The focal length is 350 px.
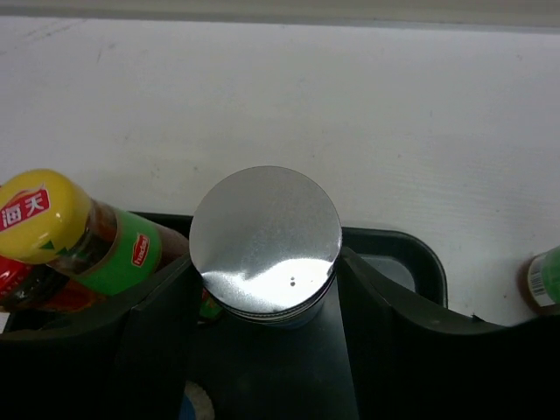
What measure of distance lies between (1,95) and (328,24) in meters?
0.402

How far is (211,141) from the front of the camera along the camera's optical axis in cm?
34.9

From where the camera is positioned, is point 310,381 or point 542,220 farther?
point 542,220

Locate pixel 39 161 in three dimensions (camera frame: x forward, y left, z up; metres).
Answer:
(0.368, 0.261, 0.056)

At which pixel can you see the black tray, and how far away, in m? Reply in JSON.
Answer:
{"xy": [395, 255], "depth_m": 0.278}

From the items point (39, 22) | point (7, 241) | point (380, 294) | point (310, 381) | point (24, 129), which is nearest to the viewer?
point (380, 294)

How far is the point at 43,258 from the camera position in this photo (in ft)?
0.387

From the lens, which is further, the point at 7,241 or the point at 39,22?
the point at 39,22

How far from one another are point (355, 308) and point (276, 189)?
0.180 ft

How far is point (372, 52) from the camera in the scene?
1.204 feet

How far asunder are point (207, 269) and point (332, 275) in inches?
1.79

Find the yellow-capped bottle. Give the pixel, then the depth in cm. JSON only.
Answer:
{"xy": [83, 238], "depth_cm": 12.7}

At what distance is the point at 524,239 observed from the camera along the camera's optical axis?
0.901ft

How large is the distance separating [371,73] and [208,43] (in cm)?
19.3

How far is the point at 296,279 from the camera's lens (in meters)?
0.123

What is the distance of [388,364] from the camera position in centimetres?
7.2

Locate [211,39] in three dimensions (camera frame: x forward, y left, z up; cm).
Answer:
(40.4, 8.3, 20.5)

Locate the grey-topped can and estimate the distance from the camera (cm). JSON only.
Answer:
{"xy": [265, 229], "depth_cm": 13.0}

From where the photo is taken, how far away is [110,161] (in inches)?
14.00

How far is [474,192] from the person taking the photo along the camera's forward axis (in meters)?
0.295
